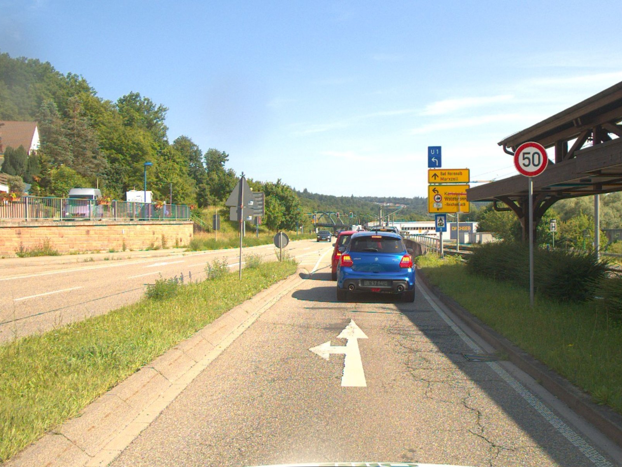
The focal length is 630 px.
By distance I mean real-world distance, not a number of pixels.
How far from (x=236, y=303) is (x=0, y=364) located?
5.38 meters

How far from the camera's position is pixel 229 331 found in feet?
29.9

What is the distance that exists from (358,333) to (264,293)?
15.7ft

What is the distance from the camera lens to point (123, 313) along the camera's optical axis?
9.65m

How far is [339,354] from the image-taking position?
25.1 ft

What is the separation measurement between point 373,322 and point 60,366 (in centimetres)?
541

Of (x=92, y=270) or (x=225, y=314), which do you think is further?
(x=92, y=270)

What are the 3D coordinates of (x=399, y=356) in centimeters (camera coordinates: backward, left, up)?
(-749, -106, -140)

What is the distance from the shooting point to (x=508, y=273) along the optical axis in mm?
16555

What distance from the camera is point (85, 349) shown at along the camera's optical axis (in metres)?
6.56

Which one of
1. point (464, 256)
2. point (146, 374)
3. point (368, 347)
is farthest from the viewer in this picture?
point (464, 256)

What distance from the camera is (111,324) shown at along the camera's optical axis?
25.5 ft

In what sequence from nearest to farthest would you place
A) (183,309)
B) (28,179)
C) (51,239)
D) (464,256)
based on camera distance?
(183,309)
(464,256)
(51,239)
(28,179)

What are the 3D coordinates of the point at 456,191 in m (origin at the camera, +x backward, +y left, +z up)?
(-26.98, -6.31, 1.73)

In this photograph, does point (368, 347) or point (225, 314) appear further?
point (225, 314)

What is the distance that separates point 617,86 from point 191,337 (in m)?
10.3

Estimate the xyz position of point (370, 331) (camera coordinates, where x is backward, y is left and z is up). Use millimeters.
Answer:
(-9360, -893, -1395)

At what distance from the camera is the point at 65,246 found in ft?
95.0

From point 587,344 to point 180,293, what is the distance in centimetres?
742

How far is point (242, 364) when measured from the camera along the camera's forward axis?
688cm

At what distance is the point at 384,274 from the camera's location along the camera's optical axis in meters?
13.4

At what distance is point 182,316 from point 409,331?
3.35 m

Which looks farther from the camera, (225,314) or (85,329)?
(225,314)
